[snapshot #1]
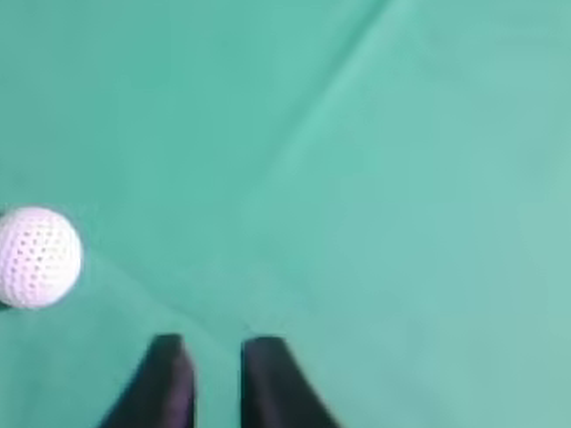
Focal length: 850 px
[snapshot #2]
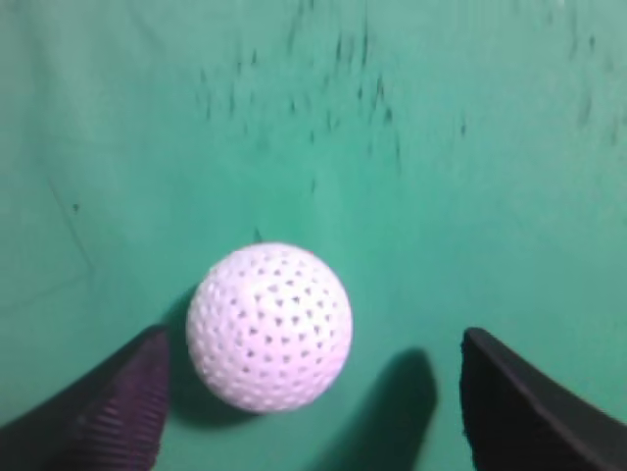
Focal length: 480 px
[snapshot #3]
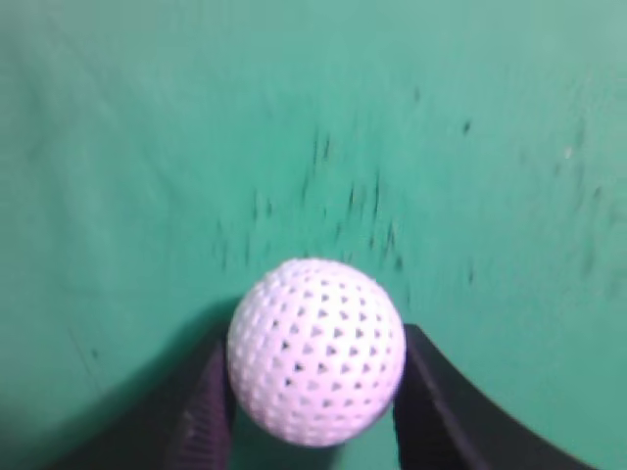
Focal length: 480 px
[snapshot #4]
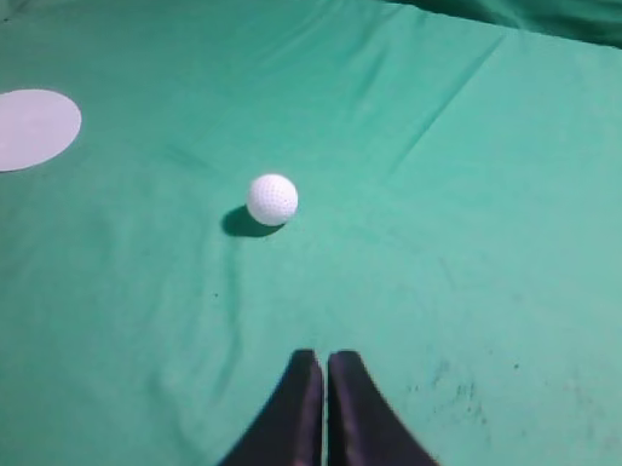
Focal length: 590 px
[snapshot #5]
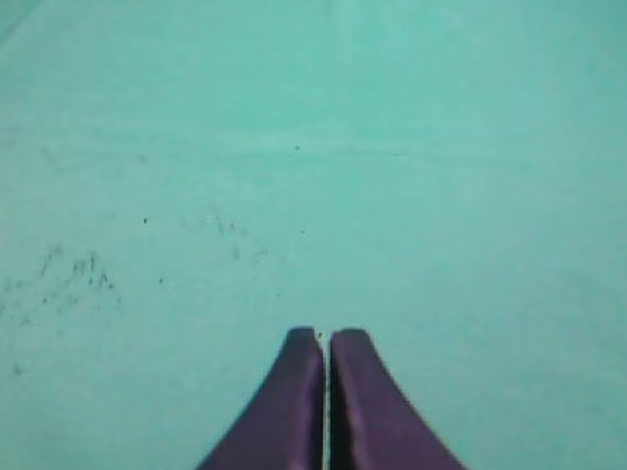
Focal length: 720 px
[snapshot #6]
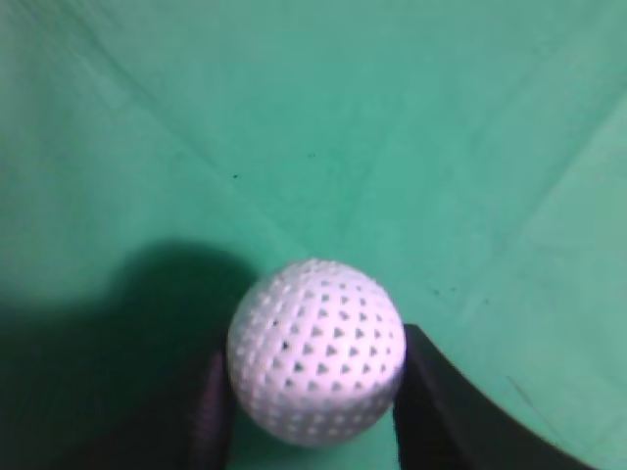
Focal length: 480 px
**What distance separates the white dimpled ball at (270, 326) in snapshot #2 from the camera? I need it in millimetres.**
107 millimeters

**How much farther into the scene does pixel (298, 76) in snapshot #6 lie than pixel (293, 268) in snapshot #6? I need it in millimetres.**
67 millimeters

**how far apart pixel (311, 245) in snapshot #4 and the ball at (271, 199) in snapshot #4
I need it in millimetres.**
46 millimeters

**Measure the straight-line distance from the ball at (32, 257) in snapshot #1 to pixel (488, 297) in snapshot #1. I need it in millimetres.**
195 millimeters

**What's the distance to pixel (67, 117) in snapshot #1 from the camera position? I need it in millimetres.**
358 millimeters

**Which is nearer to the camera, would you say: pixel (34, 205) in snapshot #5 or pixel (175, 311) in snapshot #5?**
Pixel (175, 311) in snapshot #5

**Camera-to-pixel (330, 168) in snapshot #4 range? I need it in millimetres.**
509 millimeters

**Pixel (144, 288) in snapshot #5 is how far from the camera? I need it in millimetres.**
318 millimeters

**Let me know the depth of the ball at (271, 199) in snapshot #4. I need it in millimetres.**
440 millimeters

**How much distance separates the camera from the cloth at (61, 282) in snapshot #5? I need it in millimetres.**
324 millimeters

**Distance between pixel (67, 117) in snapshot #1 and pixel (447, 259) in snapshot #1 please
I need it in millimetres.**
176 millimeters

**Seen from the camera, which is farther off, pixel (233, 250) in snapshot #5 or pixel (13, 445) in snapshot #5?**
Pixel (233, 250) in snapshot #5

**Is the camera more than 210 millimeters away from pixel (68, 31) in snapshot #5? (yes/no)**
Yes

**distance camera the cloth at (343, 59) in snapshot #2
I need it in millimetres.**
138 millimeters

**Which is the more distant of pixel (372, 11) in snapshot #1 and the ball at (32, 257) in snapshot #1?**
Pixel (372, 11) in snapshot #1

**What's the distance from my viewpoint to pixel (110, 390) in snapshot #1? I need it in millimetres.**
351 millimeters

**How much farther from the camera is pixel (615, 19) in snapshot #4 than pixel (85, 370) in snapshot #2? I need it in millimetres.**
522 millimeters

